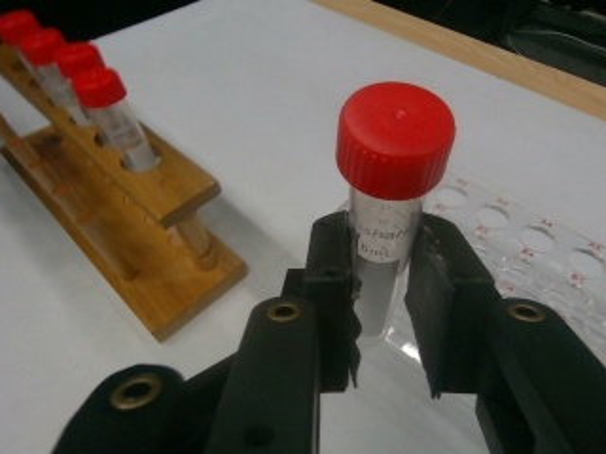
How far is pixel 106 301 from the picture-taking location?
10.82 inches

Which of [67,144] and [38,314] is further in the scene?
[67,144]

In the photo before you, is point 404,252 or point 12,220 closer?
point 404,252

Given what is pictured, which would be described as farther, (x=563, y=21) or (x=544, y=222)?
(x=563, y=21)

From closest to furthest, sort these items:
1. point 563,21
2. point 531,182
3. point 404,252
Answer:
point 404,252, point 531,182, point 563,21

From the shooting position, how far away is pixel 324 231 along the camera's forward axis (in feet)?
0.29

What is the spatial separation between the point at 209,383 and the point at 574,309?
0.17 m

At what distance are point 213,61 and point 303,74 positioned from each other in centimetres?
10.7

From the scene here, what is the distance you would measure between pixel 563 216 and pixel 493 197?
11.8 cm

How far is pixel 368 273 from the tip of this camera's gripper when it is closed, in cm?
2.2

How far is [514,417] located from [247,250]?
0.24m

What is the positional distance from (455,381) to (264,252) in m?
0.22

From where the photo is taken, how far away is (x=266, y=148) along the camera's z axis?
36.2cm

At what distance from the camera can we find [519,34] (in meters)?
1.67

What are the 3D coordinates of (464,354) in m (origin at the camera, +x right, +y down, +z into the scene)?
(0.030, 0.024, 0.074)

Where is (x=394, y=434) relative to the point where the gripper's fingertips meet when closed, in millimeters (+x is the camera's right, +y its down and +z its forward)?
(28, 100, 96)

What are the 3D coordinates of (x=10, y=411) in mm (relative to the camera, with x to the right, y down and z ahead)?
(-156, 99, 235)

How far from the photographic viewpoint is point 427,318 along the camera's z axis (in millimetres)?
82

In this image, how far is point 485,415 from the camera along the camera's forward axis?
0.07 m

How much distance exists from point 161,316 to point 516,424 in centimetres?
21.9

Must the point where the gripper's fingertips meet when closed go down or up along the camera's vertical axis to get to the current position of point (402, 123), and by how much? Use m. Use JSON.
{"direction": "up", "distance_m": 0.022}

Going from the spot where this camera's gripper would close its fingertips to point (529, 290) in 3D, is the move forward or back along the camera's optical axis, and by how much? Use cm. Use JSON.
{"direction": "forward", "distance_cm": 6.5}

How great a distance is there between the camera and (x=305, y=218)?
307 millimetres

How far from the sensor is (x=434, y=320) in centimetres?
7.8

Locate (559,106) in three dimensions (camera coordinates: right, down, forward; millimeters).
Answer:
(246, -116, 372)

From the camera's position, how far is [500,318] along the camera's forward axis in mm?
66

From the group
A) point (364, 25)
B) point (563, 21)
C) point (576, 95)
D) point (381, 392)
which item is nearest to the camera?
point (381, 392)
